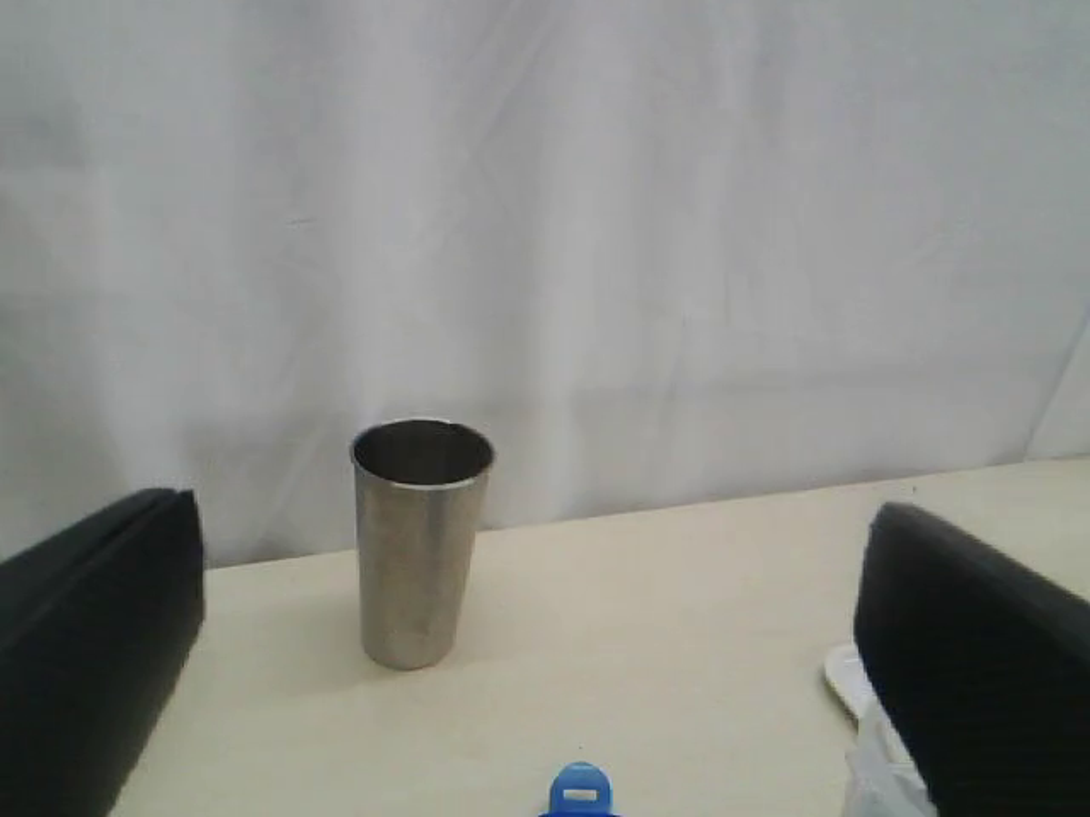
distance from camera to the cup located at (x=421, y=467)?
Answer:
22.0 inches.
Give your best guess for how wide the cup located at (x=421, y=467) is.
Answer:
2.8 inches.
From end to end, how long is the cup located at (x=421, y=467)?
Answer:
6.3 inches.
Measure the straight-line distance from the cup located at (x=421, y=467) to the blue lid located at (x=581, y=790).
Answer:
8.6 inches.
